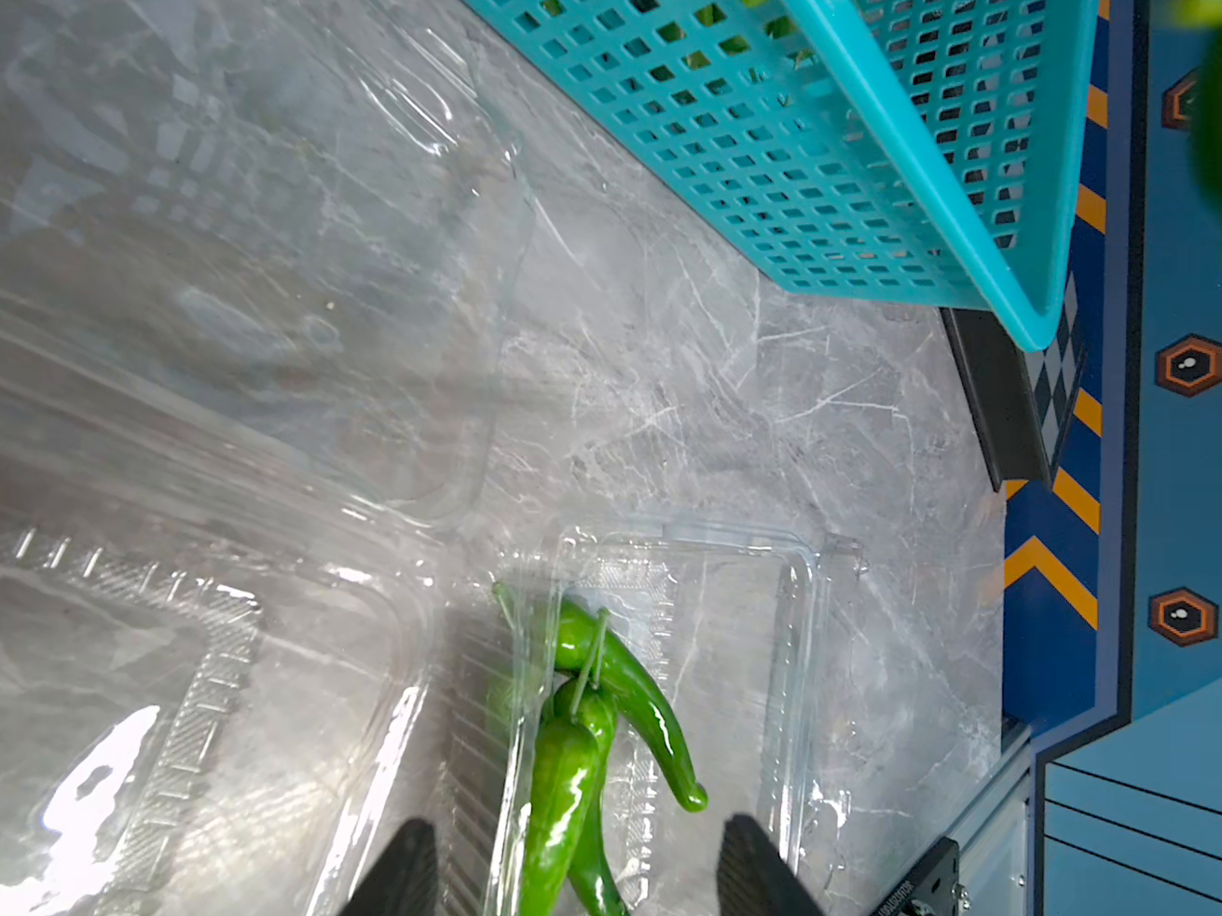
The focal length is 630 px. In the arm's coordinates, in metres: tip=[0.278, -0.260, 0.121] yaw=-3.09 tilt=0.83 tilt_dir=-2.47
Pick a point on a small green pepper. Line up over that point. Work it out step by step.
Small green pepper: at (631, 686)
Where the gripper would land: (335, 685)
Gap right in the image ~ 0.098 m
Gap up in the image ~ -0.017 m
Image right, in the arm's axes = (cos(yaw), sin(yaw)) = (cos(-3.09), sin(-3.09)) = (-0.999, -0.052)
Image up, in the arm's axes = (-sin(yaw), cos(yaw)) = (0.052, -0.999)
Move = gap right * image right + gap up * image up = 0.098 * (-0.999, -0.052) + (-0.017) * (0.052, -0.999) = (-0.099, 0.012) m
New position = tip + move = (0.278, -0.260) + (-0.099, 0.012) = (0.179, -0.248) m
Distance to move = sqrt((-0.099)**2 + 0.012**2) = 0.100 m
Lined up before the move (within 0.02 m)? 0.100 >= 0.02, so no
